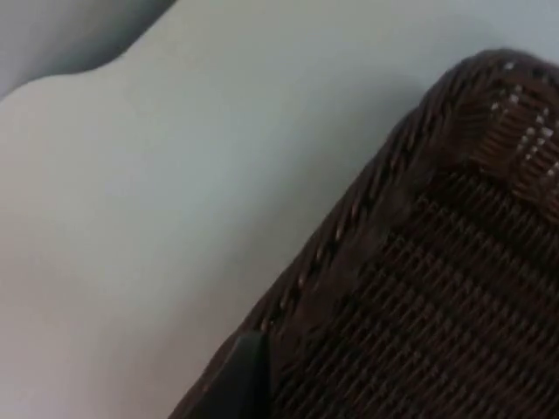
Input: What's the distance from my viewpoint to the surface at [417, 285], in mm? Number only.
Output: 273
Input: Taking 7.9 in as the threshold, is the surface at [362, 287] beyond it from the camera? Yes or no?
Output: Yes
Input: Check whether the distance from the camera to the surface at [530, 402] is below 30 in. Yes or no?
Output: Yes
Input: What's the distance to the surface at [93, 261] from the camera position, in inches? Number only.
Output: 11.0
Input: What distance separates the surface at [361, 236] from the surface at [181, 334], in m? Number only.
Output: 0.113
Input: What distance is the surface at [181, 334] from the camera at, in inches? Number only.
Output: 10.8
